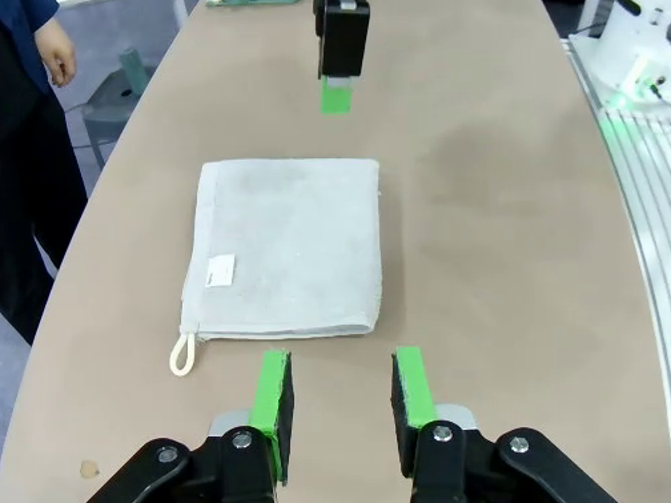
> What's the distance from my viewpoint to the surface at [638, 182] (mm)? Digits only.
658
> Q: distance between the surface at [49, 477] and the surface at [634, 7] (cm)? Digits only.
102
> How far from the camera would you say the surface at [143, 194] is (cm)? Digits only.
50
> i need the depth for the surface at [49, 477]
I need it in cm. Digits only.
34
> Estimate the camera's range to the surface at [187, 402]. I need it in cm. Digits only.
38
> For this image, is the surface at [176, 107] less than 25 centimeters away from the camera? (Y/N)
N.
